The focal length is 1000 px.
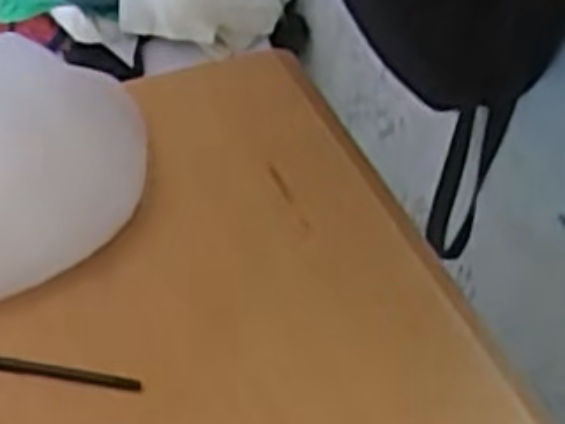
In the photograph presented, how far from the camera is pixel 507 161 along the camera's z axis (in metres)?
1.16

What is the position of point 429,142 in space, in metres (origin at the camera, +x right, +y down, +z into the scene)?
(0.179, -0.085, 1.346)

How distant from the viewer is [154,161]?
792mm

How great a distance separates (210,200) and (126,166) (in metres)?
0.07

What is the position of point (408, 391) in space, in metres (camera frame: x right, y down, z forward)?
(0.084, 0.122, 0.699)

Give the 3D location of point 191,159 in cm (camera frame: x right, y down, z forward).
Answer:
(-7.2, -4.0, 78.5)

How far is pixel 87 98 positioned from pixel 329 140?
0.649ft

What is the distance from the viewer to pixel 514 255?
3.959 feet

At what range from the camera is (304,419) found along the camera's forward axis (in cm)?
68.4

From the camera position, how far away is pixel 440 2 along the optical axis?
1.19 metres

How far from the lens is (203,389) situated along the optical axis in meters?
0.69

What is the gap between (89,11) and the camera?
1.45 meters

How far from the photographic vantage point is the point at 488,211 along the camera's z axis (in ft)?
3.95

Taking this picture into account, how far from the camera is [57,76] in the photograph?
842mm
